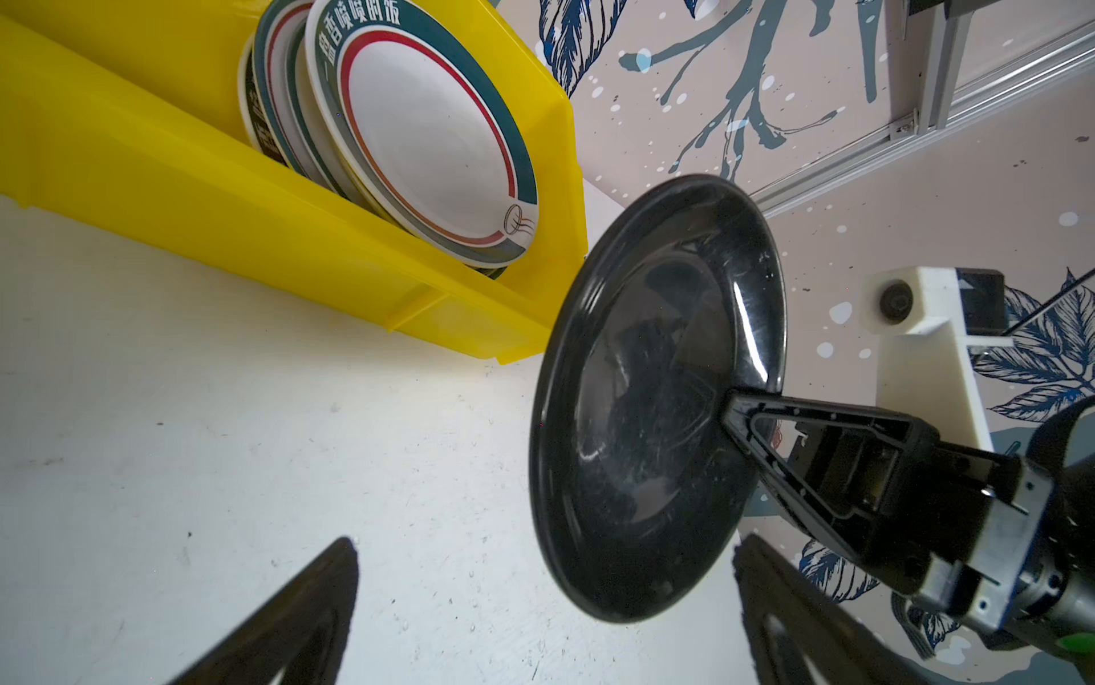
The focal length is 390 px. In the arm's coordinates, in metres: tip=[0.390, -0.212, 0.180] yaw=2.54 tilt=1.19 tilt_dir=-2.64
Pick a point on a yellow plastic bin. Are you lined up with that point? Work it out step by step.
Yellow plastic bin: pixel (127, 150)
Where the gripper would land if lowered straight down: (291, 563)
Offset right in the image ≈ -0.108 m
Offset up in the image ≈ 0.113 m
Image right, in the arm's axes = (cos(yaw), sin(yaw)) = (cos(2.54), sin(2.54)) = (-0.824, 0.566)
Image up, in the arm's axes = (-sin(yaw), cos(yaw)) = (-0.566, -0.824)
Move = offset right × image right + offset up × image up = -0.108 × (-0.824, 0.566) + 0.113 × (-0.566, -0.824) = (0.025, -0.154) m
Target = tip + move = (0.390, -0.212) + (0.025, -0.154) = (0.415, -0.366) m
Length of the move = √(0.025² + (-0.154)²) = 0.156 m
Lined up (within 0.02 m)? 0.156 ≥ 0.02, so no
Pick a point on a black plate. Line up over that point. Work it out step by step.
Black plate: pixel (670, 326)
Where the gripper would land if lowered straight down: (291, 563)
Offset right in the image ≈ 0.062 m
Offset up in the image ≈ 0.080 m
Image right, in the arm's axes = (cos(yaw), sin(yaw)) = (cos(2.54), sin(2.54)) = (-0.824, 0.566)
Image up, in the arm's axes = (-sin(yaw), cos(yaw)) = (-0.566, -0.824)
Move = offset right × image right + offset up × image up = 0.062 × (-0.824, 0.566) + 0.080 × (-0.566, -0.824) = (-0.096, -0.031) m
Target = tip + move = (0.390, -0.212) + (-0.096, -0.031) = (0.294, -0.243) m
Length of the move = √((-0.096)² + (-0.031)²) = 0.101 m
Lined up before the move (within 0.02 m)? 0.101 ≥ 0.02, so no
